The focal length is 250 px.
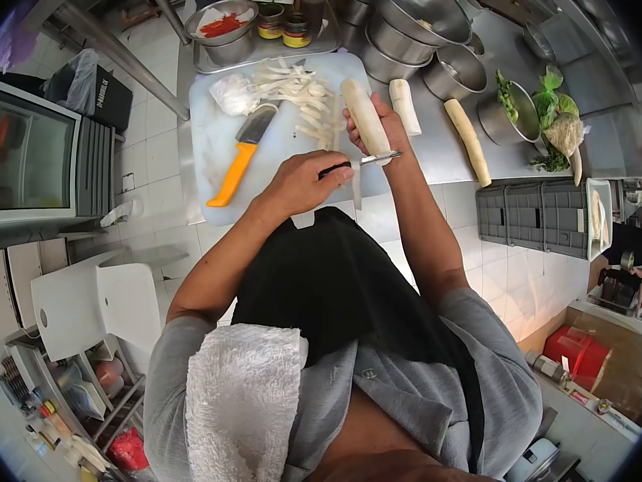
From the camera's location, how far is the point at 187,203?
0.477 m

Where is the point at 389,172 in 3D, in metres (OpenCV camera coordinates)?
(0.112, -0.111, 0.380)

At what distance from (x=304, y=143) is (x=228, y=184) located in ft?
0.541

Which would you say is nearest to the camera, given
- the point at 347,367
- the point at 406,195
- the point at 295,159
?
the point at 347,367

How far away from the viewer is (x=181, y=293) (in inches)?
12.66

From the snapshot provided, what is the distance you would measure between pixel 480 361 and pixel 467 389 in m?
0.033

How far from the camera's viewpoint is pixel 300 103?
43.9 cm

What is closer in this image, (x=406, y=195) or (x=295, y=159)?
(x=295, y=159)

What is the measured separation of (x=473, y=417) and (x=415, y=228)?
279 mm

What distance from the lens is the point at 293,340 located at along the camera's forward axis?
6.76 inches

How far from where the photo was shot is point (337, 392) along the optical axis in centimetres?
15.6

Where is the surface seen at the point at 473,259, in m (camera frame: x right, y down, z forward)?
(1.054, 0.126, 1.471)

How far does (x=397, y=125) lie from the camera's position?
0.358 meters

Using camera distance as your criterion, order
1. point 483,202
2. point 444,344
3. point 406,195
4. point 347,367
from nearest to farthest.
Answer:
point 347,367 < point 444,344 < point 406,195 < point 483,202

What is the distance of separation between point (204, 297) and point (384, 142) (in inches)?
13.92

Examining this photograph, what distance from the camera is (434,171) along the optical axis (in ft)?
1.700

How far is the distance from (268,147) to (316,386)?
410mm

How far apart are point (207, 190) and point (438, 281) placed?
1.461 feet

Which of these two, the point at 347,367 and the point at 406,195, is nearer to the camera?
the point at 347,367

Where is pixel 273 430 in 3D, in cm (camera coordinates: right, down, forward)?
(-2.9, 11.9, 12.0)

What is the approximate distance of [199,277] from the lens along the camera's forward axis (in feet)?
1.058

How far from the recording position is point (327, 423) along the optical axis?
0.139 meters
